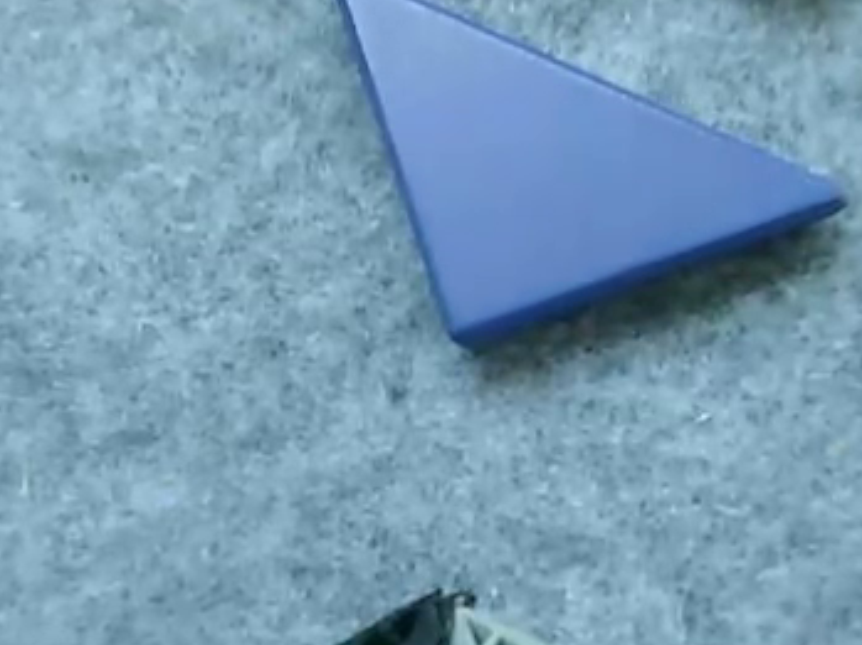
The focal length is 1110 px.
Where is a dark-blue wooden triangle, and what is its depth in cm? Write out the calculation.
Location: (552, 201)
Endpoints: (472, 346), (592, 74)
Apparent size = sqrt((592 - 472)**2 + (346 - 74)**2) = 297 px
Actual size ~ 3.3 cm
Depth = focal length * actual size / apparent size = 1110 * 3.3 / 297 = 12.3 cm
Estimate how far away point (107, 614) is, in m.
0.14
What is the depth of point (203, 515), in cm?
13.7
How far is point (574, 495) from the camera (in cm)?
13.1
